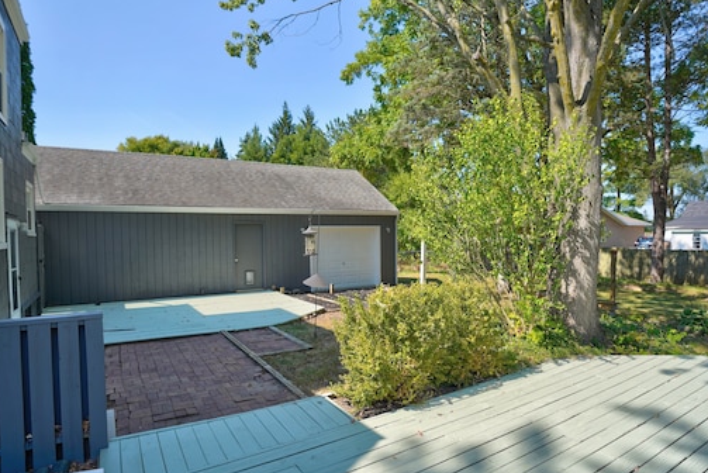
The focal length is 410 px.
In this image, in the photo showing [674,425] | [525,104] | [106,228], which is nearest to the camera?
[674,425]

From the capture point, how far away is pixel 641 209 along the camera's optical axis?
172 feet

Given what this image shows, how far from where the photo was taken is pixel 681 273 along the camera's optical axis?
14.6 metres

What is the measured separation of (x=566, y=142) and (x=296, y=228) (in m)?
8.62

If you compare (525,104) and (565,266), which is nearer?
(565,266)

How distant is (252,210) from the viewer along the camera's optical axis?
1173 cm

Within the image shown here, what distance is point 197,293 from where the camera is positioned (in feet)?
36.8

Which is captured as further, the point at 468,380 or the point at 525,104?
the point at 525,104

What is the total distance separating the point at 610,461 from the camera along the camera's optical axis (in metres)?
2.72

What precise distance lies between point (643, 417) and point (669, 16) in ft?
50.6

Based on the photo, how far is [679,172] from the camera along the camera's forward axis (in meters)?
37.7

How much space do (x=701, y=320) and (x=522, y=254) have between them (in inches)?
211

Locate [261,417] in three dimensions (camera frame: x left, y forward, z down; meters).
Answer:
(0.80, 3.47, 1.57)

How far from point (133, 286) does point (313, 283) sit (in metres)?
6.17

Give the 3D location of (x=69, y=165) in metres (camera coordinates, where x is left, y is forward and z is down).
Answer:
(7.82, 11.18, -1.94)

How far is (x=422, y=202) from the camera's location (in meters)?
6.41

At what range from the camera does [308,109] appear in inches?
1734

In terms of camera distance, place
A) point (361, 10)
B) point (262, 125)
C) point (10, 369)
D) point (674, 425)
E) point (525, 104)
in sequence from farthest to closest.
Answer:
point (262, 125)
point (361, 10)
point (525, 104)
point (674, 425)
point (10, 369)

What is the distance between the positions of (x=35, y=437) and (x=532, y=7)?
15.3m

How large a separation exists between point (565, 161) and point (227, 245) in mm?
9006

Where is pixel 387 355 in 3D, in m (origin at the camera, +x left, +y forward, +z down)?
(-0.30, 3.61, 1.07)

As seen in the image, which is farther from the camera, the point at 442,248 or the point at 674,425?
the point at 442,248

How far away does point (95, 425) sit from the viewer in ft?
9.10
